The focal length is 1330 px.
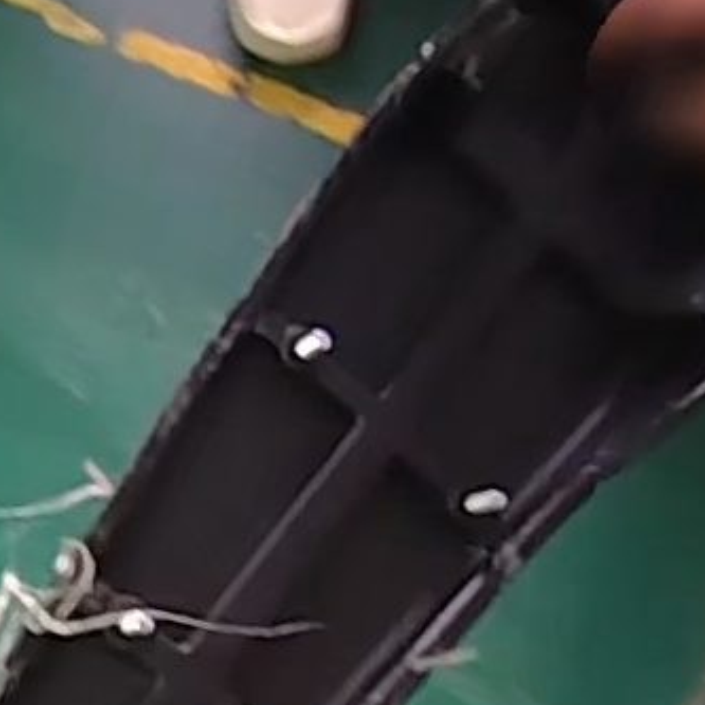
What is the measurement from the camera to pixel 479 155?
1.657ft

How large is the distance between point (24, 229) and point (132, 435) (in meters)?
0.287

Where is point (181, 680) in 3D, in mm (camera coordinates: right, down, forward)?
(-54, 102, 420)

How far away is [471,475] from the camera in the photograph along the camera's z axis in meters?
0.473

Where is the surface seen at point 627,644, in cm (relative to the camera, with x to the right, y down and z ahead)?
(26.0, 27.7, 133.4)

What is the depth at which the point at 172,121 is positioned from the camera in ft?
5.313

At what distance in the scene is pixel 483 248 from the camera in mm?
503

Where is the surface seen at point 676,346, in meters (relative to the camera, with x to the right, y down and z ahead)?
(0.118, -0.003, 0.505)

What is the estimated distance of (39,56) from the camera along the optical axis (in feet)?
5.423

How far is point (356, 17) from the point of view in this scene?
1.626 m

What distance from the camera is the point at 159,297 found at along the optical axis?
4.956ft

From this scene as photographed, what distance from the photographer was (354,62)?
64.44 inches

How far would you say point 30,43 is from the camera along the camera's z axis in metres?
1.661

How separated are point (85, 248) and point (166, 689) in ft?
3.872
